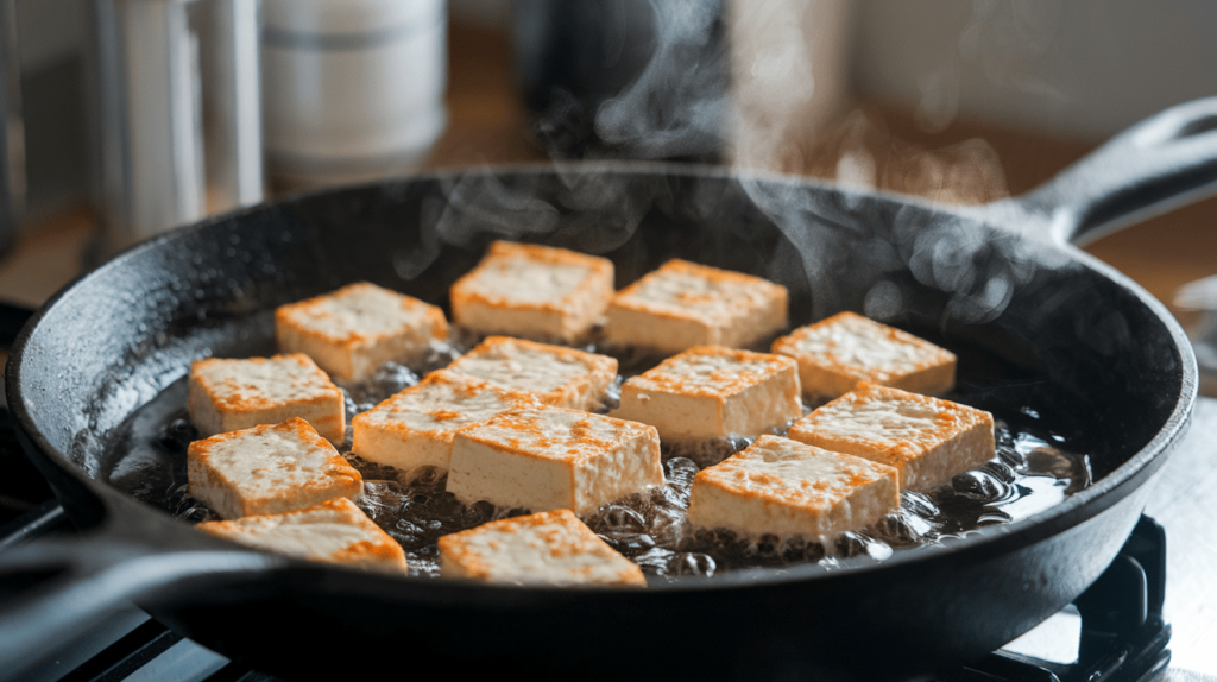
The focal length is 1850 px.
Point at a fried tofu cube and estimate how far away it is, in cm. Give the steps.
Pixel: (553, 460)
Edges: (453, 462), (657, 458)
Apparent size = √((657 - 453)² + (462 - 458)²) = 204 px
Actual size ≈ 4.9 cm
Distance from the camera = focal length · actual size / apparent size = 1850 · 4.9 / 204 = 44.4 cm
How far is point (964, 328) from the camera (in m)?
0.564
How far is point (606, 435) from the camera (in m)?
0.450
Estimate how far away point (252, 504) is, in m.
0.428
